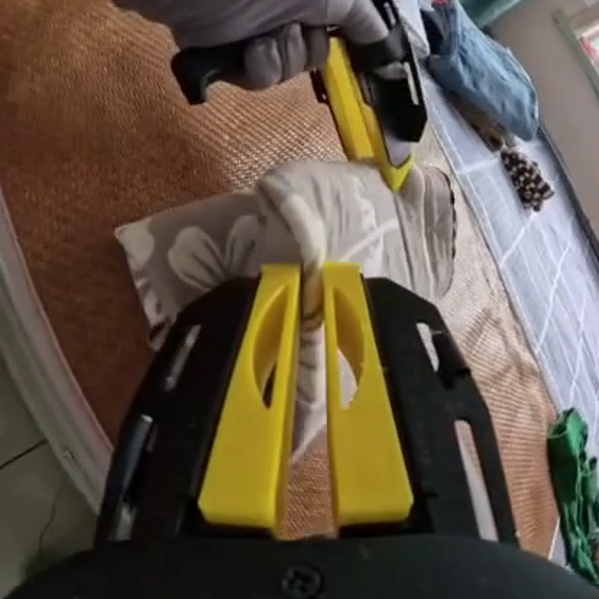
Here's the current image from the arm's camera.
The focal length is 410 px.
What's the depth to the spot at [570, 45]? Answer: Roughly 1472 mm
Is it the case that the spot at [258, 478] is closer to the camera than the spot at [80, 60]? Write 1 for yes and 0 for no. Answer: 1
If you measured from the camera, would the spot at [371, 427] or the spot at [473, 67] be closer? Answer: The spot at [371, 427]
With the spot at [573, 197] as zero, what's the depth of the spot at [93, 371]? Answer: Roughly -1509 mm
